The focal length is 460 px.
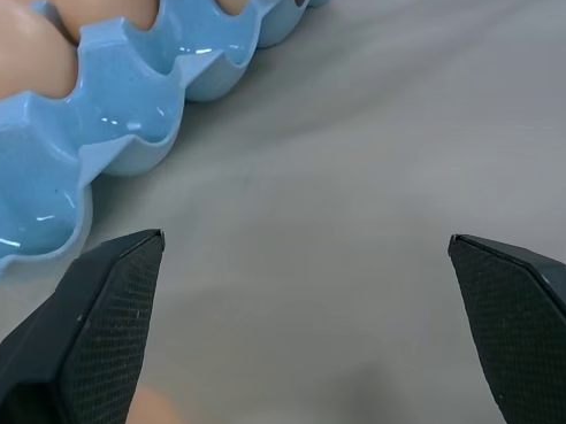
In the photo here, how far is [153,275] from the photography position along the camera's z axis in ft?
0.302

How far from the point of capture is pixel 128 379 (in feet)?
0.247

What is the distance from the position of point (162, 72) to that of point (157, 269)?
0.403 ft

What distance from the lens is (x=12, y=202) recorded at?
149 millimetres

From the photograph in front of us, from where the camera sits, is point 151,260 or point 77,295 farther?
point 151,260

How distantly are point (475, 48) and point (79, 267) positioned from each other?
0.188 meters

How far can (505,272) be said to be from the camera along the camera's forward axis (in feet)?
0.261

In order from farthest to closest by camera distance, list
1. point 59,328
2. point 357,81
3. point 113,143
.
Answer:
point 357,81, point 113,143, point 59,328

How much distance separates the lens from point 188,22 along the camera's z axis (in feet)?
0.642

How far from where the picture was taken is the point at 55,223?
0.152 meters

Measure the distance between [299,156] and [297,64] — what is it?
0.205 ft

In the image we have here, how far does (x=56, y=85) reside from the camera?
17.0cm

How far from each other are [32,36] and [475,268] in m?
0.167

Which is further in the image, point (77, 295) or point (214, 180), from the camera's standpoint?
point (214, 180)

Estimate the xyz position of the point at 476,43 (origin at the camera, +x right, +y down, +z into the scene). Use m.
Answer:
(0.085, -0.074, 0.200)

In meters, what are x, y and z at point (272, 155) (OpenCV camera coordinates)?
(-0.004, -0.022, 0.174)

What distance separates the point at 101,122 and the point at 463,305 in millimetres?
139

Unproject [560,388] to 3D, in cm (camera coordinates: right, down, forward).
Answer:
(4.0, 2.6, 6.5)

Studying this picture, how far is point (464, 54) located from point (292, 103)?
77mm

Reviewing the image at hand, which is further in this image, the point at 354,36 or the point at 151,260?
the point at 354,36

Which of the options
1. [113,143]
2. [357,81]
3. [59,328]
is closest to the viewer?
[59,328]

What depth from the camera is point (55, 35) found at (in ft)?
0.565

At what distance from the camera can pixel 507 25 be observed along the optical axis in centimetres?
20.5
